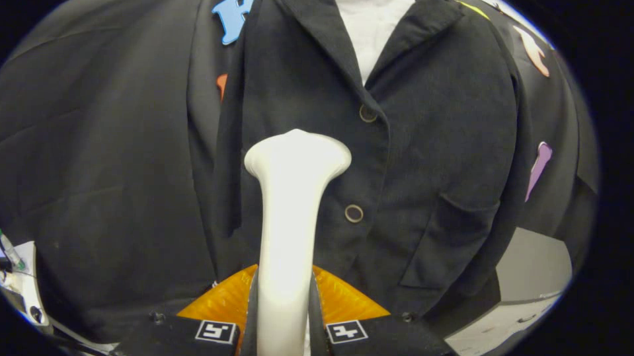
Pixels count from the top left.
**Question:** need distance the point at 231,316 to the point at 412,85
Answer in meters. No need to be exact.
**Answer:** About 0.27 m apart.

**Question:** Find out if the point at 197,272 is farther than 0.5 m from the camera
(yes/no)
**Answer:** Yes.

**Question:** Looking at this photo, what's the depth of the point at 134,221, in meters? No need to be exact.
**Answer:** Looks like 0.62 m.

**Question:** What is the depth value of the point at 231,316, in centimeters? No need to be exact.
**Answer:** Depth: 7 cm.

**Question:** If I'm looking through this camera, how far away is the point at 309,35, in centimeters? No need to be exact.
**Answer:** Approximately 20 cm.

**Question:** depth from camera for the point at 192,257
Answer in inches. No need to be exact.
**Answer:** I'd estimate 37 in.

